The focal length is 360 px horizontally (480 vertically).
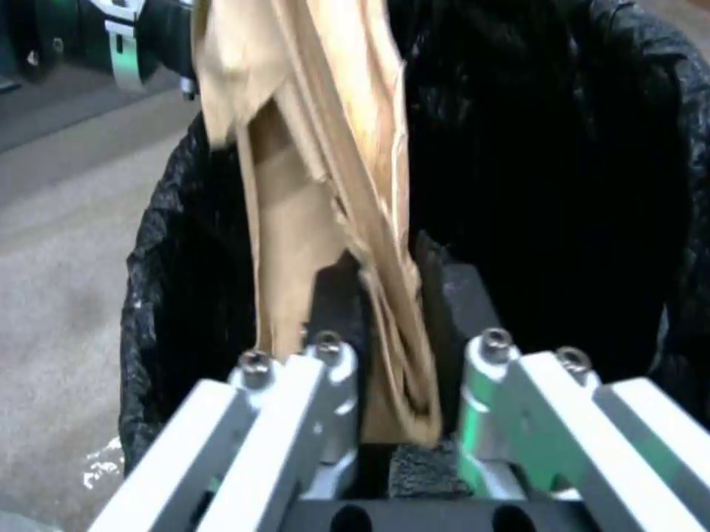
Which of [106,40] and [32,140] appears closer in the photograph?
[106,40]

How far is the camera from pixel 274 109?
114 mm

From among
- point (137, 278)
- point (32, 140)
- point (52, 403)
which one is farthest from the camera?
point (32, 140)

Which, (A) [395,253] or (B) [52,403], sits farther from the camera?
(B) [52,403]

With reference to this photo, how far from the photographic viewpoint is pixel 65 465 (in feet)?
1.439

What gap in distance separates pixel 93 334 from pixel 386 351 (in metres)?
0.580

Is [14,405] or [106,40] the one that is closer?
[106,40]

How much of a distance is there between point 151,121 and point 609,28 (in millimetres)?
828

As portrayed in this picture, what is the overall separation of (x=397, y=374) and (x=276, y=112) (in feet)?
0.233

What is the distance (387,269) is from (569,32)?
14.4 centimetres

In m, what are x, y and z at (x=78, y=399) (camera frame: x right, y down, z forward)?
(-0.373, 0.133, 0.478)

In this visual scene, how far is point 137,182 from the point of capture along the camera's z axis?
0.672 metres

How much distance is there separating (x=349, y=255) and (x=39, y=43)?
19.5 centimetres

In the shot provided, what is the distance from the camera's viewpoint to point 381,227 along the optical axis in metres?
0.103

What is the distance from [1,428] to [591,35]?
67.9 centimetres

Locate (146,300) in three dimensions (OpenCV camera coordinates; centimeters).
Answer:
(-10.3, 1.2, 17.6)

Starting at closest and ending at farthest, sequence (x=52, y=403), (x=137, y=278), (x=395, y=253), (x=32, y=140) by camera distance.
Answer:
(x=395, y=253) → (x=137, y=278) → (x=52, y=403) → (x=32, y=140)

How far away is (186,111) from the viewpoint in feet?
2.550

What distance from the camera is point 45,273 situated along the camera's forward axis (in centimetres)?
58.0

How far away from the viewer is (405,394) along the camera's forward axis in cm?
10.3

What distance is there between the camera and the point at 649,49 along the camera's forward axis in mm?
142

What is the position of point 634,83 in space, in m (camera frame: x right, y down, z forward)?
(0.119, -0.059, 0.153)

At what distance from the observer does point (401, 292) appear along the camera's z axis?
0.102m
